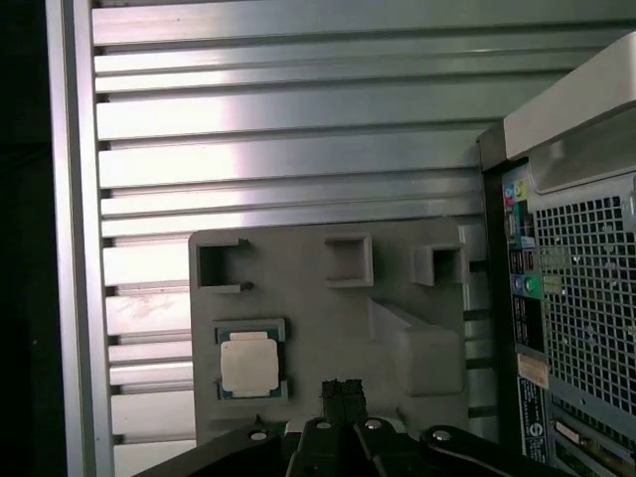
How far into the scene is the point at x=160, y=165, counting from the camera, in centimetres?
Somewhere near 32.3 cm.
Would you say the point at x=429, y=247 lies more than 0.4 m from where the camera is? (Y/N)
N.
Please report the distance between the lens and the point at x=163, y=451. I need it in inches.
12.4 in or so.
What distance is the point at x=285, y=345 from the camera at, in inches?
12.4 in.
